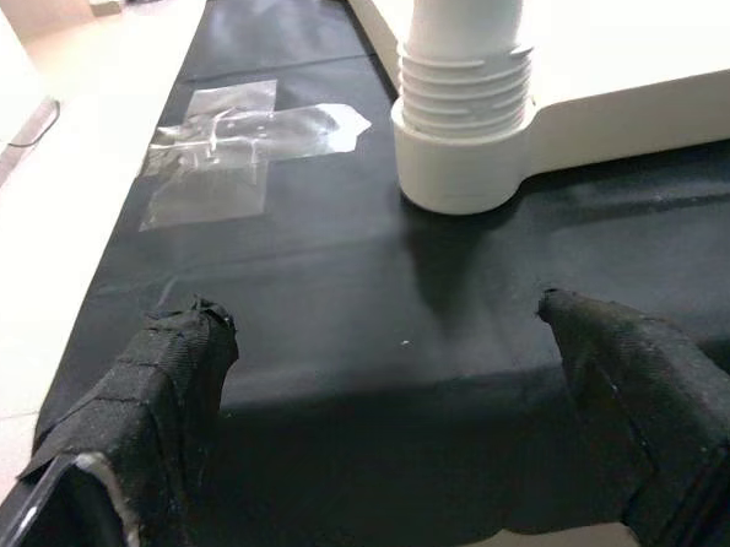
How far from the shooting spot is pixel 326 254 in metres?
0.222

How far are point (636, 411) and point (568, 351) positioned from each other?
0.070 feet

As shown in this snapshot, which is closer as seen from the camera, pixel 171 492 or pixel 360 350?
pixel 171 492

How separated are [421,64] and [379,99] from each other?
0.429 ft

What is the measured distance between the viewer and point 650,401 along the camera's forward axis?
0.236 feet

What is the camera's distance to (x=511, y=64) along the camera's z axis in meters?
0.185

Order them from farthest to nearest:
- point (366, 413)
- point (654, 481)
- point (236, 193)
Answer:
point (236, 193) > point (366, 413) > point (654, 481)

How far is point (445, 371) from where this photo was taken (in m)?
0.173

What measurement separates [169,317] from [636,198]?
0.204 metres

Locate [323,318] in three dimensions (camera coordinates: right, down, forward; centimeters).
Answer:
(-1.7, 1.8, 19.5)

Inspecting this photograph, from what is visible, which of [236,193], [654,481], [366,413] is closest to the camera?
[654,481]

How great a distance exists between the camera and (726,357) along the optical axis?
16.9cm

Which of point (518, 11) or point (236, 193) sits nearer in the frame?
point (518, 11)

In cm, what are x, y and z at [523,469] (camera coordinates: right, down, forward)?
(5.6, 7.0, 17.9)

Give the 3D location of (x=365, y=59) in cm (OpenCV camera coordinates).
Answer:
(0.0, -15.7, 36.8)

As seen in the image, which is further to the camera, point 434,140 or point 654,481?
point 434,140

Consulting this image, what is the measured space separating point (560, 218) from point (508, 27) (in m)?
0.081

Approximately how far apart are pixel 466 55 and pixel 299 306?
114mm

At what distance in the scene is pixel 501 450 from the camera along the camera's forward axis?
0.175 metres

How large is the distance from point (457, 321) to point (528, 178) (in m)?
0.094

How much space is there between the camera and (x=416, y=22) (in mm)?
189

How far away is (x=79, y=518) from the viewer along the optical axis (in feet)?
0.188

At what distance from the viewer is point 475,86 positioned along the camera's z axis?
19.0 centimetres
